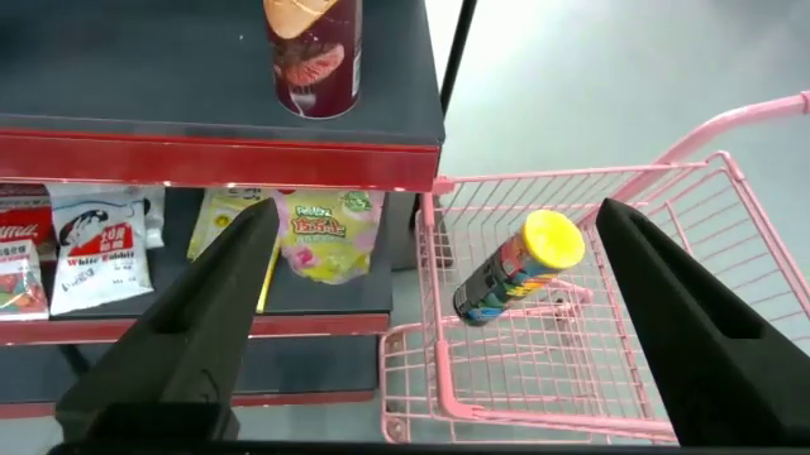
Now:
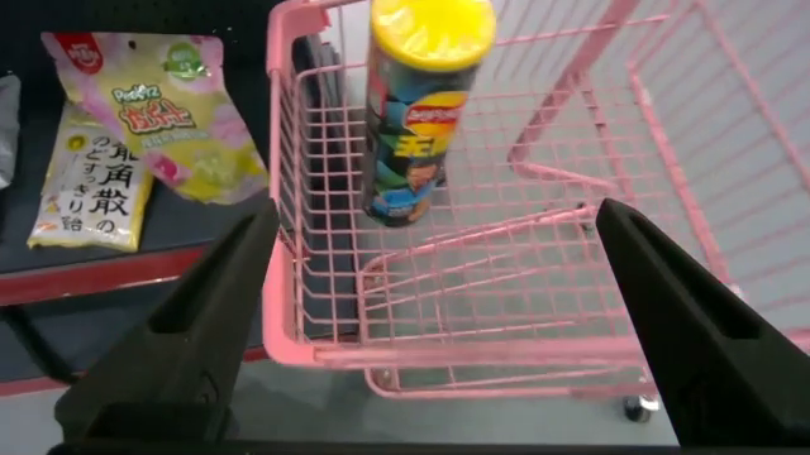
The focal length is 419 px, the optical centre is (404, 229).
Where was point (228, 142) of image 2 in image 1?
[360, 248]
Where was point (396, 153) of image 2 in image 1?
[507, 292]
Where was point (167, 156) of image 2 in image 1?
[310, 249]
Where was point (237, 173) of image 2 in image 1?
[351, 266]
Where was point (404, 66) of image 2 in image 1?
[538, 262]
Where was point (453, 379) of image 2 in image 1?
[454, 437]
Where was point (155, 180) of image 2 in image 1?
[278, 259]
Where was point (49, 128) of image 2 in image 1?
[189, 201]
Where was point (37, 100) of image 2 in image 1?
hidden
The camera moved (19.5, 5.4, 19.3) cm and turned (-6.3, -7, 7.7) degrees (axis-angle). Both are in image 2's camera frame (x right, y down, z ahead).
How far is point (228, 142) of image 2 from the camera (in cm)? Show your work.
Same point in image 1: (360, 248)
Lens distortion: small
Corrected for the turn = (360, 248) rotated by (6.3, 7, -7.7) degrees = (411, 204)
Shift in x = 411 - 228 = 183 px
Pixels from centre = 411 - 404 = 7 px
Depth = (focal length · move right - pixels from centre · move ahead) / shift = (419 · 19.5 - 7 · 19.3) / 183 = (8170.5 - 135.1) / 183 = 8035.4 / 183 = 43.9 cm
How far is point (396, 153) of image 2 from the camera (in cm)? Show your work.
Same point in image 1: (507, 292)
Lens distortion: small
Corrected for the turn = (507, 292) rotated by (6.3, 7, -7.7) degrees = (567, 229)
Shift in x = 567 - 396 = 171 px
Pixels from centre = 567 - 404 = 163 px
Depth = (focal length · move right - pixels from centre · move ahead) / shift = (419 · 19.5 - 163 · 19.3) / 171 = (8170.5 - 3145.9) / 171 = 5024.6 / 171 = 29.4 cm
